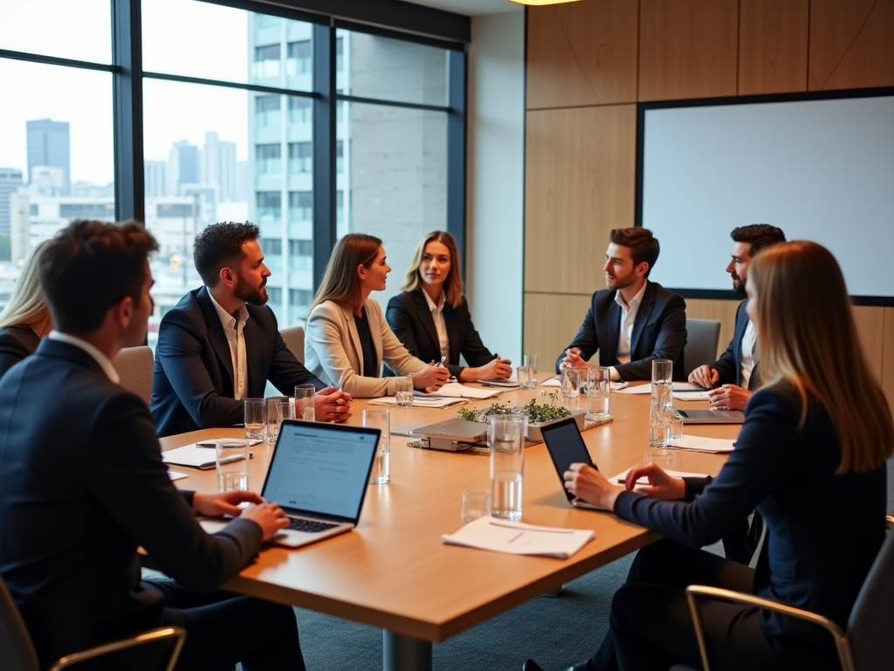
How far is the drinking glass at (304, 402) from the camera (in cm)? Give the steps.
Edge pixels: (305, 384), (304, 420)
Actual size ≈ 11.7 cm
Apparent size = √((305 − 304)² + (420 − 384)²) = 36 px
Focal length ≈ 1010 px
Distance = focal length × actual size ÷ apparent size = 1010 × 11.7 ÷ 36 = 328.2 cm
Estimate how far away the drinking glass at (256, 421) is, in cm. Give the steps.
Edge pixels: (254, 397), (254, 439)
Actual size ≈ 13.3 cm
Apparent size = 439 − 397 = 42 px
Distance = focal length × actual size ÷ apparent size = 1010 × 13.3 ÷ 42 = 319.8 cm
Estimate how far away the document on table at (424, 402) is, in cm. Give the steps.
Edge pixels: (368, 401), (467, 401)
Actual size ≈ 40.2 cm
Apparent size = 467 − 368 = 99 px
Distance = focal length × actual size ÷ apparent size = 1010 × 40.2 ÷ 99 = 410.1 cm
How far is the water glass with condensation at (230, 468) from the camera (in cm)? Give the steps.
Edge pixels: (232, 438), (233, 490)
Actual size ≈ 13.4 cm
Apparent size = √((233 − 232)² + (490 − 438)²) = 52 px
Distance = focal length × actual size ÷ apparent size = 1010 × 13.4 ÷ 52 = 260.3 cm
